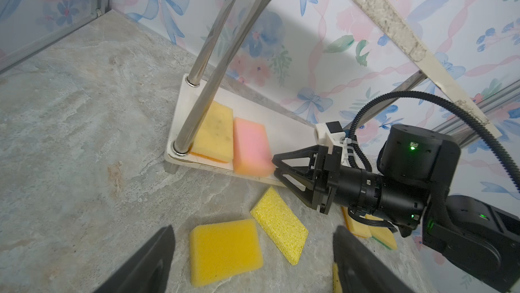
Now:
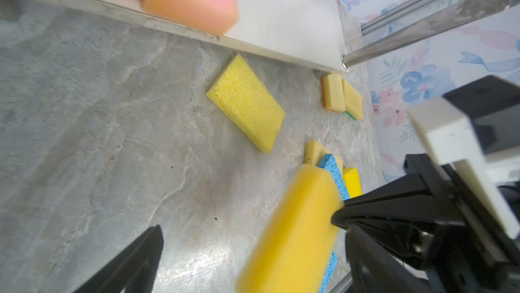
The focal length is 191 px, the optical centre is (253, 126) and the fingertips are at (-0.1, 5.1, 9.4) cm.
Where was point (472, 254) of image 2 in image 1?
out of view
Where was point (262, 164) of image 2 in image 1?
[291, 276]
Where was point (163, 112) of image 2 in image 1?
[224, 221]
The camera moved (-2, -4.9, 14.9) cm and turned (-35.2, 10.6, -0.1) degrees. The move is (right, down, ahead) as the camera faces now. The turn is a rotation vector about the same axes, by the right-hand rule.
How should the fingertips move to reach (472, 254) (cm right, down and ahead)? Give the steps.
Same point in image 1: out of view, so can't triangulate
Estimated depth ≈ 12.8 cm
Right of the camera ≈ 14.7 cm
Down from the camera ≈ 8.0 cm
Offset = (right, down, depth) - fingertips = (14.7, 8.0, 12.8) - (-0.1, 5.1, 9.4) = (14.8, 2.9, 3.4) cm
Would the fingertips close on that exact spot? no
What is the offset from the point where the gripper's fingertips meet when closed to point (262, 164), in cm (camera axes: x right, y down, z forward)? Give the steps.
Same point in image 1: (291, 276)
Lens distortion: small, but non-square pixels can throw off triangulation
Estimated depth ≈ 29.5 cm
Right of the camera ≈ 1.5 cm
Down from the camera ≈ 5.4 cm
Offset = (right, down, depth) - fingertips = (1.5, 5.4, 29.5) - (-0.1, 5.1, 9.4) = (1.6, 0.3, 20.1) cm
Would the fingertips close on that exact spot? no
